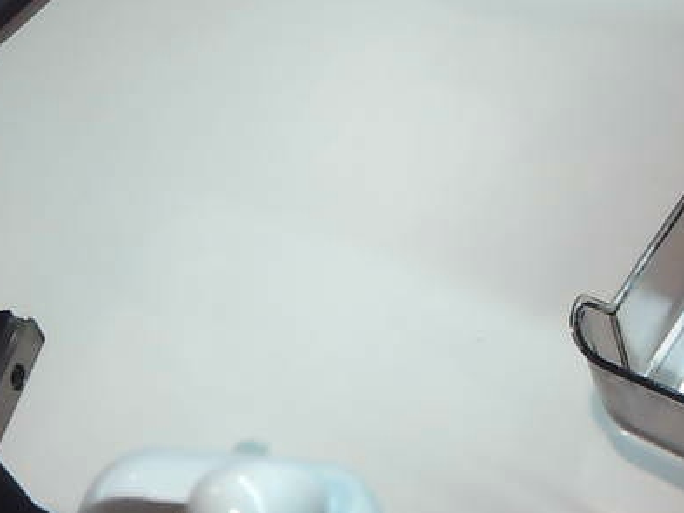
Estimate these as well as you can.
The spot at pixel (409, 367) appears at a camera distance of 339 mm.
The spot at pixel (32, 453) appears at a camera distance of 386 mm.
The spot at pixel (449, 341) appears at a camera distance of 340 mm.
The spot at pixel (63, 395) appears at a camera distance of 403 mm.
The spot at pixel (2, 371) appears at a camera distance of 180 mm.
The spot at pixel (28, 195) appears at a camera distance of 536 mm.
